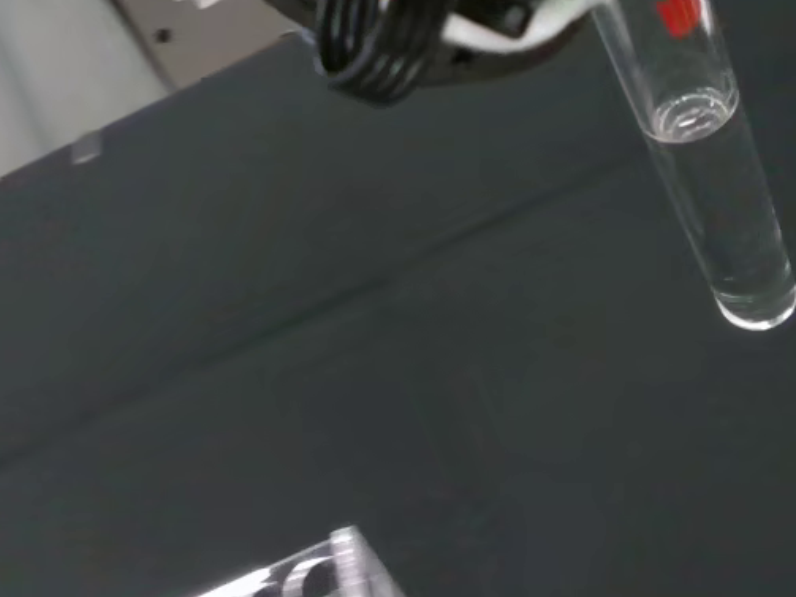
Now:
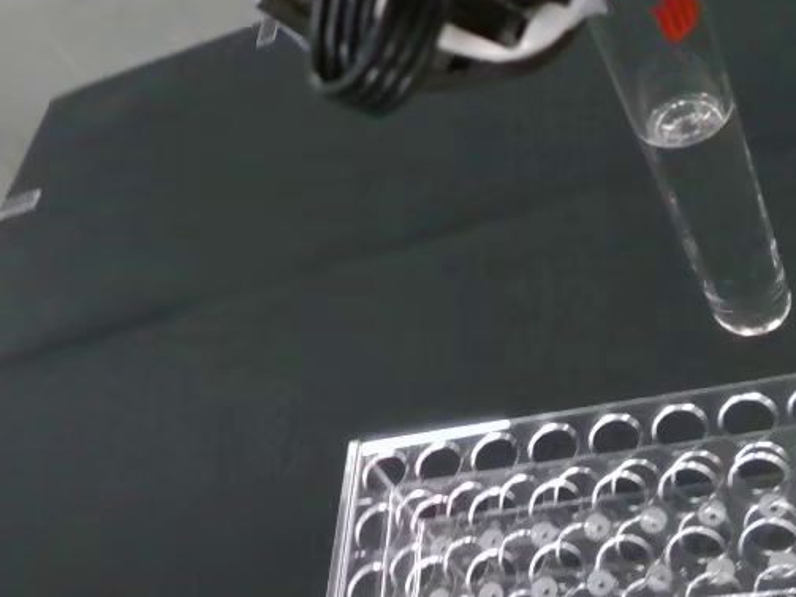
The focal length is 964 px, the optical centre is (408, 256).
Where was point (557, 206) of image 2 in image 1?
[70, 439]
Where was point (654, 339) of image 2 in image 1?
[146, 566]
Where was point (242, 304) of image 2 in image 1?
out of view
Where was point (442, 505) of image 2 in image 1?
out of view
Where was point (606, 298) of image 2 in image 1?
[107, 530]
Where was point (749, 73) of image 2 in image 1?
[237, 279]
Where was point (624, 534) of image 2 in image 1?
out of view
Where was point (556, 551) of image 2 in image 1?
out of view
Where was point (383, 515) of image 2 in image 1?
out of view
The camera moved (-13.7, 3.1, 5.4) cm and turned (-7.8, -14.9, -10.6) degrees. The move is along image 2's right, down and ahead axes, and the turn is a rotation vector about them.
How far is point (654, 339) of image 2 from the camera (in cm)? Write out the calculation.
Same point in image 1: (146, 566)
Lens distortion: small
With the camera's turn undone = (146, 566) rotated by (7.8, 14.9, 10.6) degrees = (369, 390)
Parallax in x = 369 − 654 = -285 px
Pixels from centre = 369 − 408 = -39 px
Depth = (focal length × move right − pixels from centre × move ahead) ÷ parallax = (964 × (-13.7) − (-39) × 5.4) ÷ (-285) = (-13206.8 − (-210.6)) ÷ (-285) = -12996.2 ÷ (-285) = 45.6 cm
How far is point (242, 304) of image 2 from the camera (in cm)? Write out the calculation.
Same point in image 1: out of view, so can't triangulate
Depth by eye ≈ 60.4 cm
